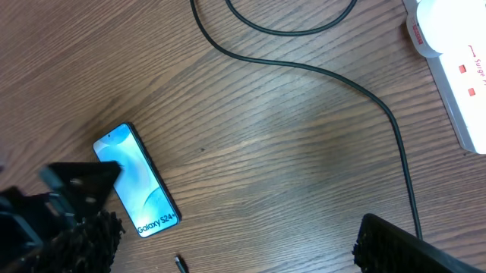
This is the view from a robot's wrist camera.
Switching this landscape shot to portrait by rotating it 90 degrees to the left, is the phone below or above the white adapter?
[A] below
[B] above
[A]
In top-left-origin pixel coordinates, is the y of the white adapter minus the y of the phone positive or negative?
[A] negative
[B] positive
[A]
From the camera's view, is it untrue that the white adapter is not to the right of the phone?
[A] yes
[B] no
[A]
With focus locked on the phone, does the white adapter sit behind the focus or in front of the focus?
[A] behind the focus
[B] in front of the focus
[B]
